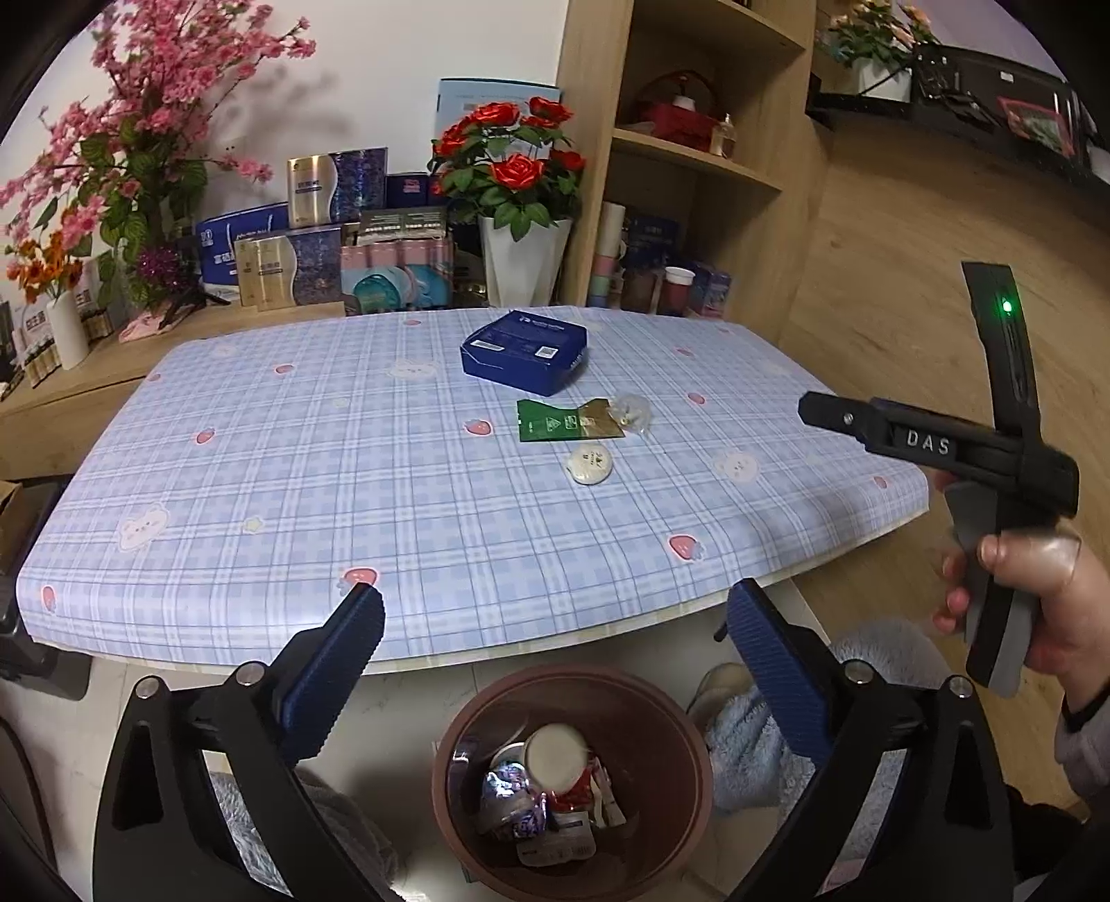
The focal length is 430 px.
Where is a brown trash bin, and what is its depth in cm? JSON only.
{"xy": [649, 746], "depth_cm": 40.1}
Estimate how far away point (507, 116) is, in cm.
50.0
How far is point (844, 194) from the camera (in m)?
0.632
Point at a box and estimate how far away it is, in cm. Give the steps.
Location: (529, 352)
Edge pixels: (468, 337), (581, 365)
Span in the image = sqrt((581 - 468)**2 + (365 - 337)**2) = 116 px
True span ~ 14.3 cm
Depth = focal length * true span / span in the image = 430 * 14.3 / 116 = 53.0 cm
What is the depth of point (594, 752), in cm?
49.5
